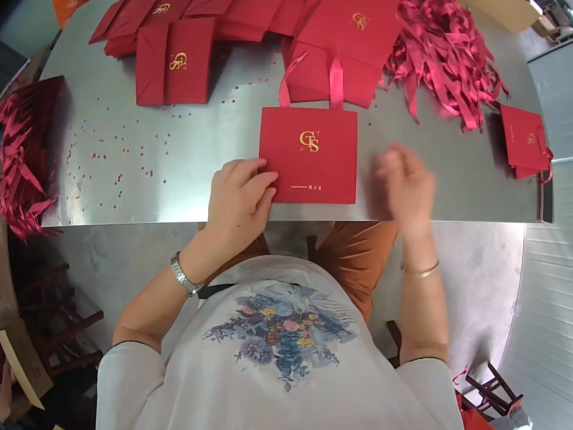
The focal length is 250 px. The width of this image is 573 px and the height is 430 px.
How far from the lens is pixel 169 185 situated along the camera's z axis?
0.343 metres

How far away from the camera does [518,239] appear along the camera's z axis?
50.63 inches

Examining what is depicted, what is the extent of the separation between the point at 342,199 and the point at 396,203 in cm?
8.3

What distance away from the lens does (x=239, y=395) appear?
0.171m

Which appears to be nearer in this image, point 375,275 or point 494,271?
point 375,275

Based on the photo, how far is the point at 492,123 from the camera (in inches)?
15.06

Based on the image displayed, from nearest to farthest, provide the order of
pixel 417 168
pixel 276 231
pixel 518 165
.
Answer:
pixel 417 168 → pixel 518 165 → pixel 276 231

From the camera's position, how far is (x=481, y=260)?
121.1 centimetres

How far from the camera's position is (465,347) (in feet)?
3.960

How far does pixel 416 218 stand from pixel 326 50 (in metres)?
0.274

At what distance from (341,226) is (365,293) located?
161 mm

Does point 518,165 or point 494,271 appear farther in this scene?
point 494,271

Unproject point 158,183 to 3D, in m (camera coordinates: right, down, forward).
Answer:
(-0.201, -0.051, 0.343)

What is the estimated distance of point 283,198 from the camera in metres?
0.343

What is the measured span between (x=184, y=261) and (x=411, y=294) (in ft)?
1.026

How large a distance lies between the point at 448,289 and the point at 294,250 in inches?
39.10

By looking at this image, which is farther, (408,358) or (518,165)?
(518,165)

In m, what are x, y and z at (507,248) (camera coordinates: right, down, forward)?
(1.656, 0.228, 1.268)

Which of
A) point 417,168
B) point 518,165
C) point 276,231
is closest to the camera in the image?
point 417,168

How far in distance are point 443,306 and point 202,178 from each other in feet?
1.312

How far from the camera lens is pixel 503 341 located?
48.80 inches

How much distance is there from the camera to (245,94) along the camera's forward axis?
349 millimetres

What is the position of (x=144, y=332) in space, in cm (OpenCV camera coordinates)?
(-19.0, 14.6, 25.1)
